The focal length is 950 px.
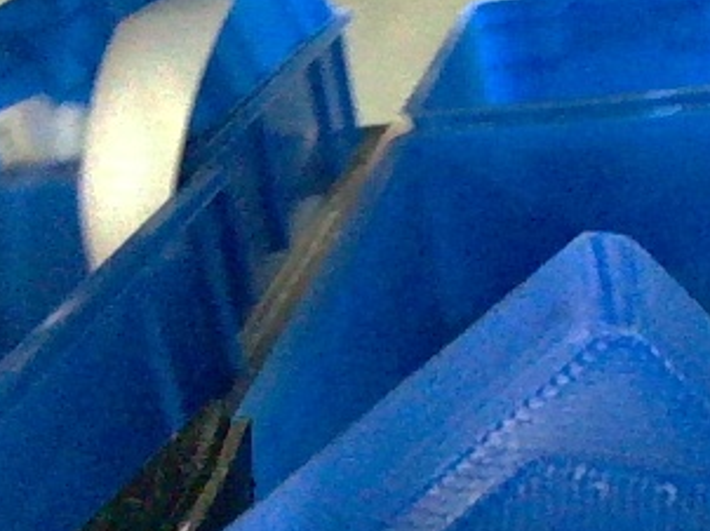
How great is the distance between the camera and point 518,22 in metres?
1.028

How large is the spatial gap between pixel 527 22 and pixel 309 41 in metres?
0.245

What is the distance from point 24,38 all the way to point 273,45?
0.770 feet

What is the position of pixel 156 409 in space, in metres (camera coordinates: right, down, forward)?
(-0.123, 0.090, 0.612)

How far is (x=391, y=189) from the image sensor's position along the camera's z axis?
625 mm

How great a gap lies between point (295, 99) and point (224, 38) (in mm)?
131

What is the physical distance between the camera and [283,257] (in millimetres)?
874

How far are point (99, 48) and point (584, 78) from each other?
1.755 feet

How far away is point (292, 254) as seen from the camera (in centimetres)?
89.5

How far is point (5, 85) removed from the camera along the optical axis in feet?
2.581

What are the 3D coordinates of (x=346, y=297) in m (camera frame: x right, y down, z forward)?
(-0.004, 0.017, 0.512)

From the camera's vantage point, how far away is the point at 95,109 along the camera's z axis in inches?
27.51

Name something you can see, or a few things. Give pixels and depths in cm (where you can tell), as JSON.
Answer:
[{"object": "open blue container", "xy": [621, 160]}, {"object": "white curved strip", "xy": [149, 116], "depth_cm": 66.7}]

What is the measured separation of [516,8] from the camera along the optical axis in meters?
1.025

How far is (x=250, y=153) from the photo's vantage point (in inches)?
31.59

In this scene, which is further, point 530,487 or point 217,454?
point 217,454
